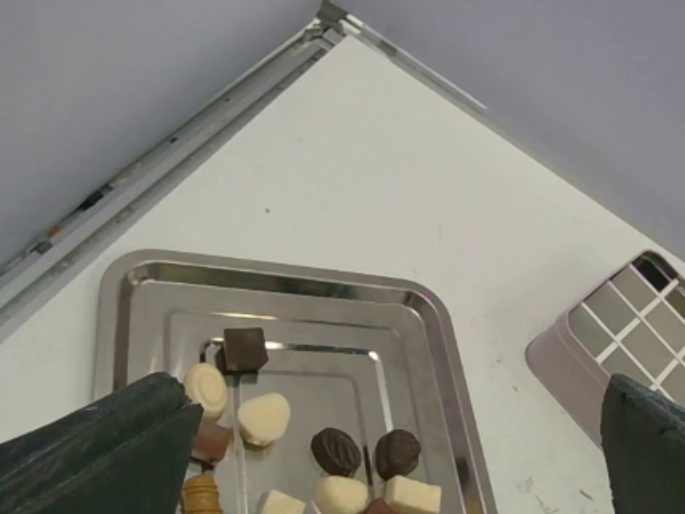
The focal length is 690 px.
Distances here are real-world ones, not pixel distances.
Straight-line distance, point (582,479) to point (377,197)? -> 29.5 centimetres
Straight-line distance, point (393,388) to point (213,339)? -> 13.3 centimetres
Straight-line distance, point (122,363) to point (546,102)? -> 53.1 centimetres
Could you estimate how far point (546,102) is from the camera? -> 75.2 centimetres
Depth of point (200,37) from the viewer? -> 57.1 centimetres
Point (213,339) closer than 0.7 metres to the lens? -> yes
